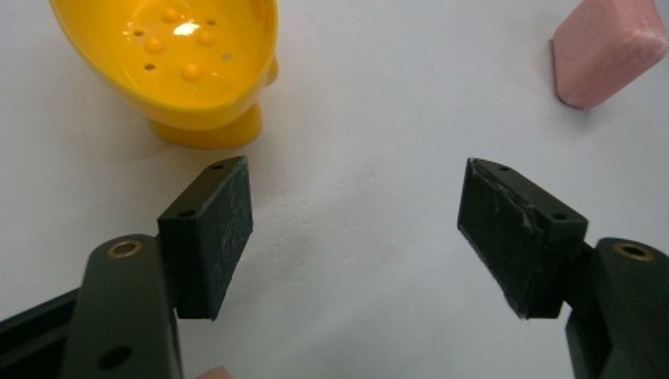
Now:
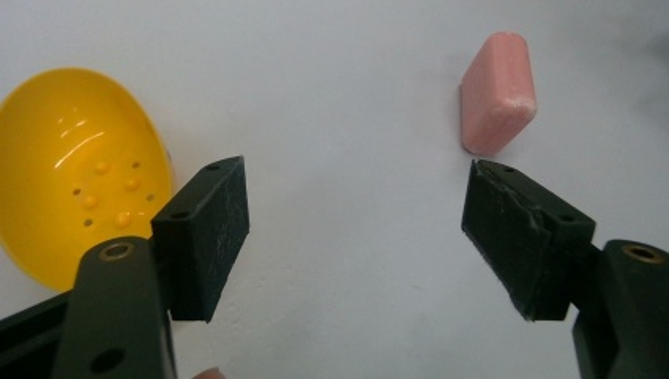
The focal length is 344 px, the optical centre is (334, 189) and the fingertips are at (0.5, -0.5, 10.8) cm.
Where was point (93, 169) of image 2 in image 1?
[161, 15]
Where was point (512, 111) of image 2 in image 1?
[643, 43]
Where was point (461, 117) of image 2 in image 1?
[554, 68]
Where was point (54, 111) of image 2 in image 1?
out of view
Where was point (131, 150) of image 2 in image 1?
[206, 7]
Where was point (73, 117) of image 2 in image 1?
out of view
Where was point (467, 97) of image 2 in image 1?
[568, 42]
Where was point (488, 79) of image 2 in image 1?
[609, 14]
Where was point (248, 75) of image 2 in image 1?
out of view
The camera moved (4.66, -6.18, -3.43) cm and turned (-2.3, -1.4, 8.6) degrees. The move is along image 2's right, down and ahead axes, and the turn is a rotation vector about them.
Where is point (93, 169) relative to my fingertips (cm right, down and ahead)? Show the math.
Same point in image 1: (161, 15)
Lens distortion: small
Without the rotation = (161, 15) rotated by (2.3, 1.4, -8.6) degrees = (143, 27)
Disparity in y = 27 - 169 = -142 px
Pixels from centre = 27 - 189 = -162 px
Depth = (focal length * move down - pixels from centre * move ahead) / disparity = (344 * (-6.18) - (-162) * (-3.43)) / (-142) = (-2125.92 - 555.66) / (-142) = -2681.58 / (-142) = 18.9 cm
Right of the camera: about -13.4 cm
Down from the camera: about -1.1 cm
From the fingertips = (right, down, depth) - fingertips = (-13.4, -1.1, 18.9) - (0.5, -0.5, 10.8) = (-13.9, -0.6, 8.1) cm
Would the fingertips close on that exact spot? no
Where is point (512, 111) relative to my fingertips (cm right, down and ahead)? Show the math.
Same point in image 1: (643, 43)
Lens distortion: small
Without the rotation = (643, 43) rotated by (2.3, 1.4, -8.6) degrees = (638, -25)
Disparity in y = -25 - 111 = -136 px
Pixels from centre = -25 - 189 = -214 px
Depth = (focal length * move down - pixels from centre * move ahead) / disparity = (344 * (-6.18) - (-214) * (-3.43)) / (-136) = (-2125.92 - 734.02) / (-136) = -2859.94 / (-136) = 21.0 cm
Right of the camera = (x - centre x) * depth / focal length = (512 - 334) * 21.0 / 344 = 10.9 cm
Down from the camera = (y - centre y) * depth / focal length = (111 - 189) * 21.0 / 344 = -4.8 cm
From the fingertips = (right, down, depth) - fingertips = (10.9, -4.8, 21.0) - (0.5, -0.5, 10.8) = (10.4, -4.3, 10.2) cm
Would the fingertips close on that exact spot? no
